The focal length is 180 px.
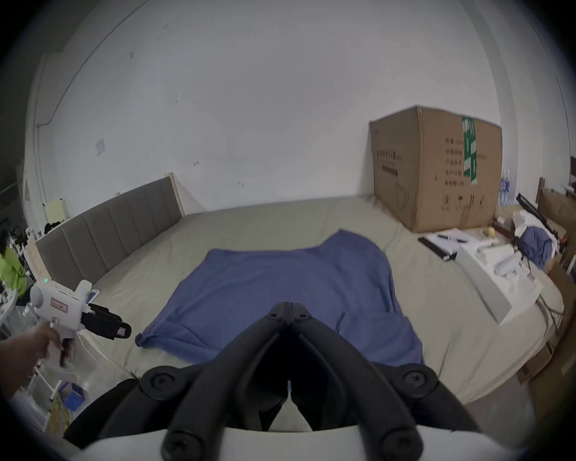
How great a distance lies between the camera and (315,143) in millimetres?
1089

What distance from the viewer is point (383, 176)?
93.1 cm

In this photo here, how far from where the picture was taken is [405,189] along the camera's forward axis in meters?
0.674

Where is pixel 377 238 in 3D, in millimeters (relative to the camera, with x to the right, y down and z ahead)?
(336, 30, 639)

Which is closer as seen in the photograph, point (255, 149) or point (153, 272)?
point (153, 272)

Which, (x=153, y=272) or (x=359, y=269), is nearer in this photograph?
(x=359, y=269)

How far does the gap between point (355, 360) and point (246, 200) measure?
132.9 centimetres

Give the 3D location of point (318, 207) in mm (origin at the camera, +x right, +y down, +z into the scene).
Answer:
(177, -136, 1053)

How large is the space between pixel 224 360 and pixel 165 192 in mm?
1500

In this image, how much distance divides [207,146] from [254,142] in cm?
36.4

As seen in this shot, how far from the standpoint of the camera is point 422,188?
553mm

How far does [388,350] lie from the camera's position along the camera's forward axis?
0.261 metres

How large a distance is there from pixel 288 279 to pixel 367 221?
493mm

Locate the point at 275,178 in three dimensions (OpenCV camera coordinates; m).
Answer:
(-0.088, -0.358, 1.220)

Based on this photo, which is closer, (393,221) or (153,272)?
(153,272)

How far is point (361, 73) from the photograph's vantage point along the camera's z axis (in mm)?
833

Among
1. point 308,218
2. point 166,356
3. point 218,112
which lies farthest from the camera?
point 218,112

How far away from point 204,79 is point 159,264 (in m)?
1.270

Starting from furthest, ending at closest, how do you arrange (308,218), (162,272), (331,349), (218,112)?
(218,112)
(308,218)
(162,272)
(331,349)

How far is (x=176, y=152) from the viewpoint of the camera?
1.195 meters

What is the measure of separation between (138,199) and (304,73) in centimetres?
135.1

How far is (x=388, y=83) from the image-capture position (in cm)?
83.2

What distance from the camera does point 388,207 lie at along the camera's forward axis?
90.7 centimetres
